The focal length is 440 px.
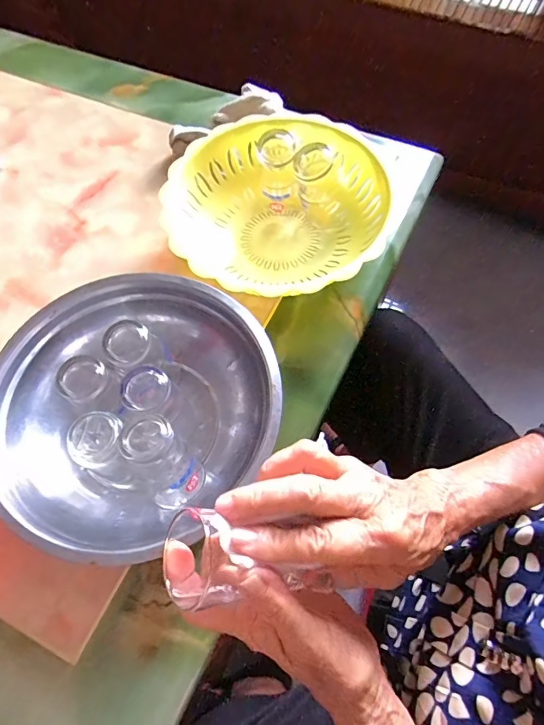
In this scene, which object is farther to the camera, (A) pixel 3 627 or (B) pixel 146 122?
(B) pixel 146 122

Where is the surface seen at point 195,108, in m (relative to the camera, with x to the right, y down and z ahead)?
(-0.110, -0.361, 0.653)

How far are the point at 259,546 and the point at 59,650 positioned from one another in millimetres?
262

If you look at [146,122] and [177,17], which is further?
[177,17]

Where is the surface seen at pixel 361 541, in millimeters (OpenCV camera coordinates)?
(48, 96, 227)

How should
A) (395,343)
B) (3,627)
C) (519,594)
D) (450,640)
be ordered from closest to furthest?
1. (519,594)
2. (450,640)
3. (3,627)
4. (395,343)

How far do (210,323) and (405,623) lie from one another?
1.095 feet

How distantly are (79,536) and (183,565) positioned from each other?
0.142 metres

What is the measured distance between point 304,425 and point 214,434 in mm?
93

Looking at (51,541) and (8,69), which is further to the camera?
(8,69)

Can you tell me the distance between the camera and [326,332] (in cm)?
48.1

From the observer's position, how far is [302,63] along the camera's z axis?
1099 millimetres

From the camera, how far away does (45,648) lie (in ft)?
1.154

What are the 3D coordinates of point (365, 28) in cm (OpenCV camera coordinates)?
(18.6, -66.6, 93.2)

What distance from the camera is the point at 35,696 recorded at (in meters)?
0.338

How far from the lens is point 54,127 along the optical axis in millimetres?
633

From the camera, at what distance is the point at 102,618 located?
0.358m

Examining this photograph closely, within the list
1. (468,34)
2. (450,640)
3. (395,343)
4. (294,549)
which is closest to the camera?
(294,549)

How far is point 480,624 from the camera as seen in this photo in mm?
293

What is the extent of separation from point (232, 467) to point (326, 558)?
190mm

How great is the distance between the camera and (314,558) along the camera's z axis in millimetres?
222

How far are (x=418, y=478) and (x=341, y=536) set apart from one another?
3.79 inches

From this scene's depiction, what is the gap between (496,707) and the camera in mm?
240
